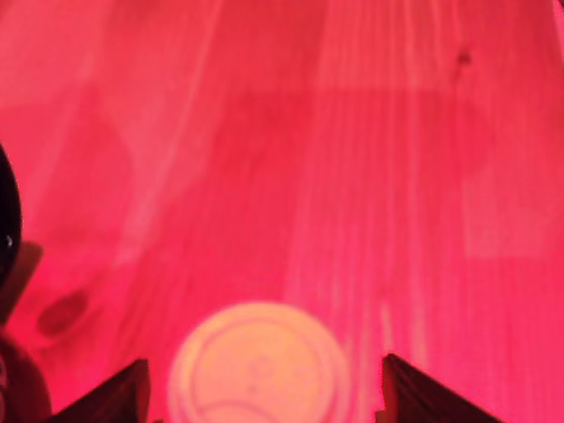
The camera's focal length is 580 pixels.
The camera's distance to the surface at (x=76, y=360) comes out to 15.6 centimetres.
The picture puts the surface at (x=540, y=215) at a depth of 18.1 centimetres.
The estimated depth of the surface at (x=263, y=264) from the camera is 17.3 centimetres.
